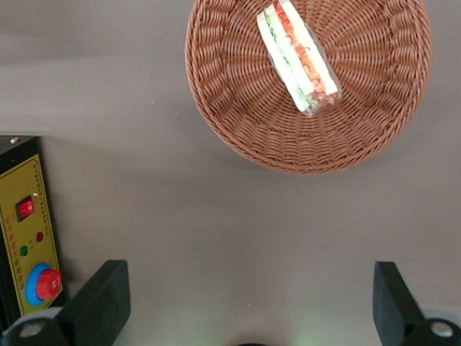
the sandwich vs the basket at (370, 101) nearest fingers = the sandwich
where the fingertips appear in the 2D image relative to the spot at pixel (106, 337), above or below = above
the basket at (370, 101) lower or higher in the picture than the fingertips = higher
